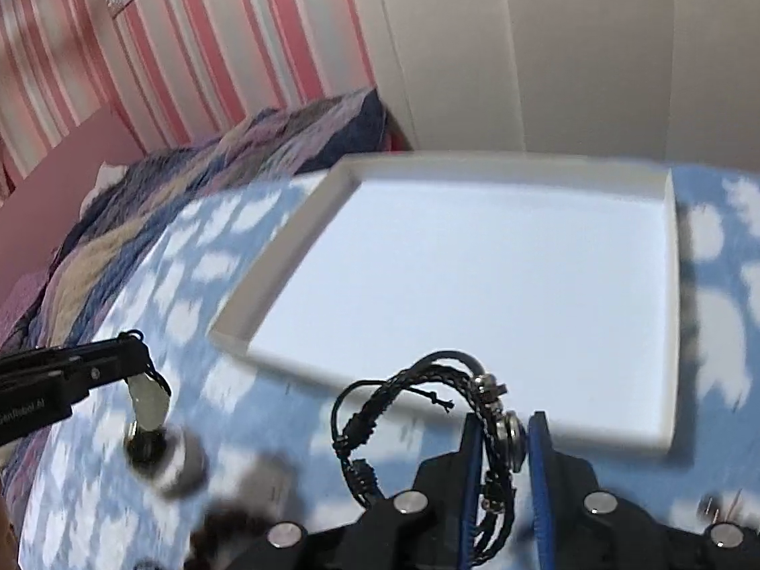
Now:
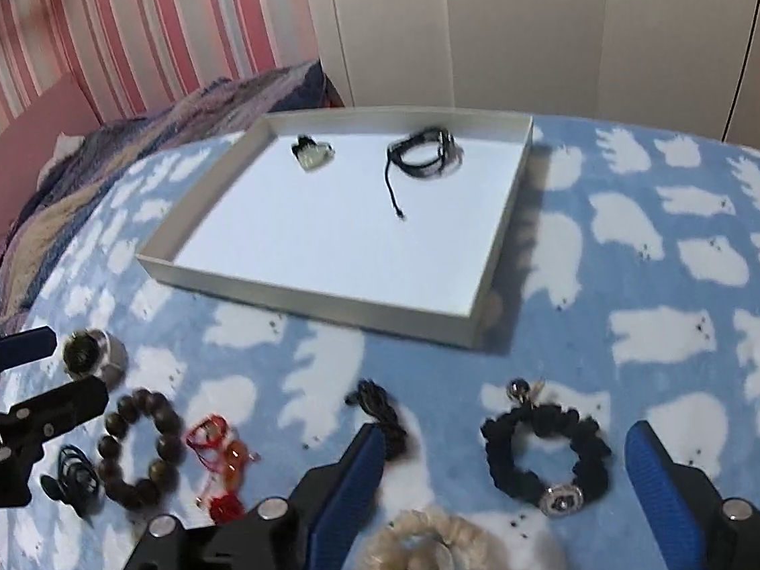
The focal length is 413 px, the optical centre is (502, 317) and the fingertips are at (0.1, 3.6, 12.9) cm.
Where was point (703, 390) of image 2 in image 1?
out of view
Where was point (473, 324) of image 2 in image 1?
[669, 444]
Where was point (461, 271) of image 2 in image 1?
[633, 369]
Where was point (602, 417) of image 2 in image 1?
out of view
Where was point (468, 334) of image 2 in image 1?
[656, 451]
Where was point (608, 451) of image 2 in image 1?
out of view
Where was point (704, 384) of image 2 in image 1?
out of view
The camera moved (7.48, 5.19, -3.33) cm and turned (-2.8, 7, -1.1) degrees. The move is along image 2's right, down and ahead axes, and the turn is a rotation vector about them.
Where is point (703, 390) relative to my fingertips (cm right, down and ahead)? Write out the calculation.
Match in image 1: out of view, so can't triangulate
Estimated depth ≈ 23.0 cm
Right of the camera ≈ 12.3 cm
Down from the camera ≈ 4.5 cm
Offset = (right, down, depth) − fingertips = (12.3, 4.5, 23.0) − (0.1, 3.6, 12.9) = (12.2, 0.9, 10.1) cm
Would the fingertips close on that exact spot? no
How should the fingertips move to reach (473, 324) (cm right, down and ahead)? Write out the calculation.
Match in image 1: (669, 444)
Lens distortion: too large to triangulate
Estimated depth ≈ 23.6 cm
Right of the camera = (x − centre x) × depth ÷ focal length = (473 − 502) × 23.6 ÷ 413 = -1.7 cm
Down from the camera = (y − centre y) × depth ÷ focal length = (324 − 317) × 23.6 ÷ 413 = 0.4 cm
Offset = (right, down, depth) − fingertips = (-1.7, 0.4, 23.6) − (0.1, 3.6, 12.9) = (-1.8, -3.2, 10.7) cm
Would the fingertips close on that exact spot? no
